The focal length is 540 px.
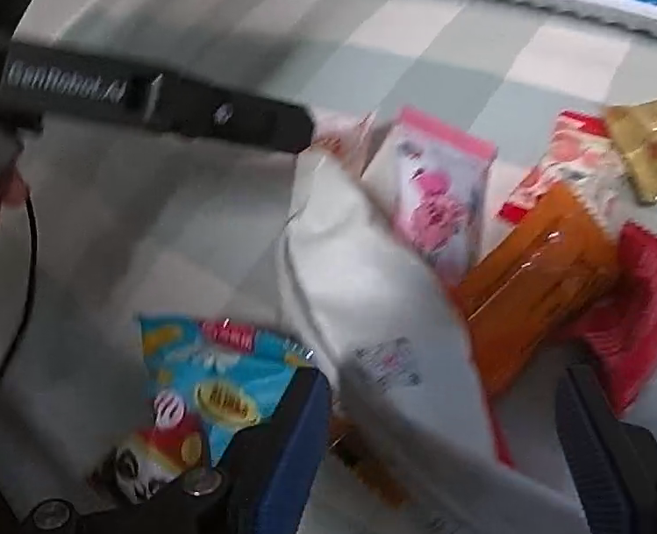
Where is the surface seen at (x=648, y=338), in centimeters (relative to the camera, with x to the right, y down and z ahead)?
(10.0, 2.4, 14.6)

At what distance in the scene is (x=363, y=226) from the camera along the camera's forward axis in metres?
0.17

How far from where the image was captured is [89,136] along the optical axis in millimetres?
355

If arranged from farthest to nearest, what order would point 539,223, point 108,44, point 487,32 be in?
point 108,44 → point 487,32 → point 539,223

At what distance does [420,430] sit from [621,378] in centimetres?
6.8

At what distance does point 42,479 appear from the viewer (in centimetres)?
22.7

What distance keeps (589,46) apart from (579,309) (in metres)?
0.16

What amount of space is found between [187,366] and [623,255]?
0.15 metres

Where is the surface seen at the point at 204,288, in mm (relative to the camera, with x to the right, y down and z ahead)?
(-58, 11, 247)

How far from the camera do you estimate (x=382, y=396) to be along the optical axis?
14.0cm

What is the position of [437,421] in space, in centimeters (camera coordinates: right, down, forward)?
(2.8, 4.1, 13.6)

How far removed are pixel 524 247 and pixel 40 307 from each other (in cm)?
26.8

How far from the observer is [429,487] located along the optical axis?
13.2 centimetres

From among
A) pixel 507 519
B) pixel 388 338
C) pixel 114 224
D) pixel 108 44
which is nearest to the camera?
pixel 507 519

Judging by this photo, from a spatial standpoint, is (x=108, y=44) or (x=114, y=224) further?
(x=108, y=44)

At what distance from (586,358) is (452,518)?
0.255 feet

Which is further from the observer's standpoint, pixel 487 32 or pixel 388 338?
pixel 487 32

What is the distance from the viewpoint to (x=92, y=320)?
0.27 metres

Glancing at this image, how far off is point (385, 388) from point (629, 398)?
0.08m

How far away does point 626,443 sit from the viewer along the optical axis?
78 millimetres

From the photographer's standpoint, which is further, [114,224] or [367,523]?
[114,224]

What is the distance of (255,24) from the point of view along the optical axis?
35.2 cm

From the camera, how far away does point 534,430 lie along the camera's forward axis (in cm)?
16.5
